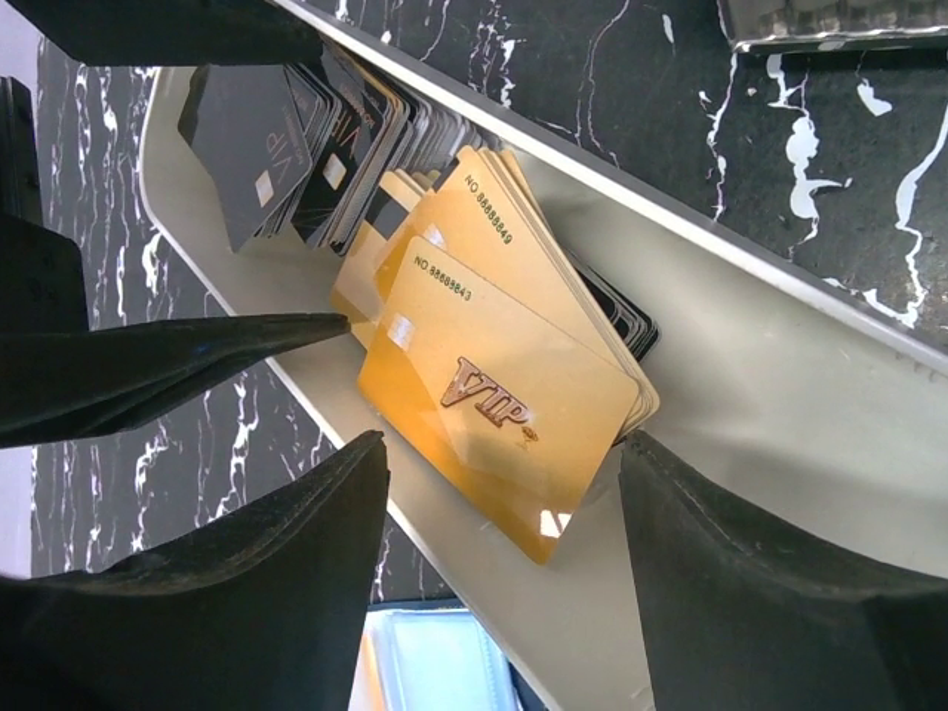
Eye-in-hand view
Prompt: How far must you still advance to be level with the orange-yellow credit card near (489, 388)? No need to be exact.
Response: 21 millimeters

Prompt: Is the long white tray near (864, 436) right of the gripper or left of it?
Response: Right

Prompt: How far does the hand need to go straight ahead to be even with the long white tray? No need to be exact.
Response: 10 millimeters

